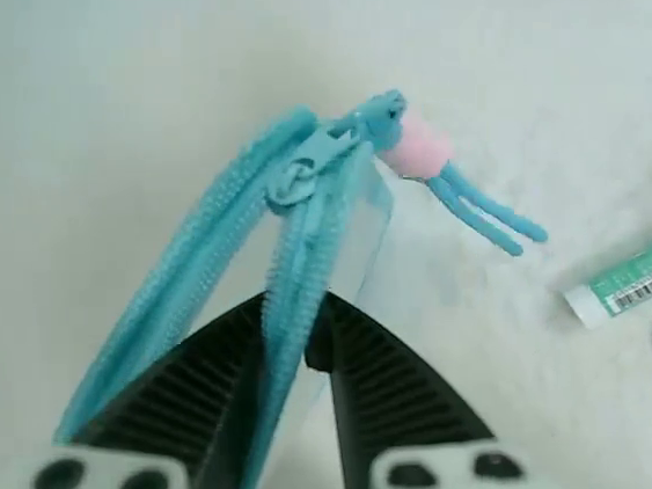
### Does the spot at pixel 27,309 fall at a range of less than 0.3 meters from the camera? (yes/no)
no

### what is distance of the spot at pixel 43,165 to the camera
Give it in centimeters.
47.5 centimeters from the camera.

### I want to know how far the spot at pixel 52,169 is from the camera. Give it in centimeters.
About 46.7 centimeters.

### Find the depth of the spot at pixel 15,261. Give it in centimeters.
Close to 48.1 centimeters.

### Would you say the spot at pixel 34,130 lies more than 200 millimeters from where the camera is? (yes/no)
yes

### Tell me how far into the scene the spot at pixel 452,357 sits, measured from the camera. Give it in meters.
That's 0.295 meters.

